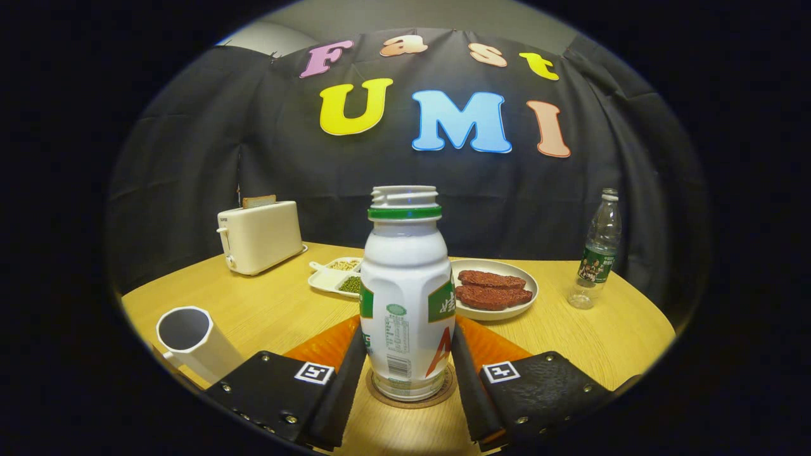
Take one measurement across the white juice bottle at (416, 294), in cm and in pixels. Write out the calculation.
True span ≈ 4.9 cm
Edges: (360, 294), (453, 294)
Span in pixels = 453 - 360 = 93 px
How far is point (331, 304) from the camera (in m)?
0.324
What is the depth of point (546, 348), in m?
0.192
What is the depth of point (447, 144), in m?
0.667
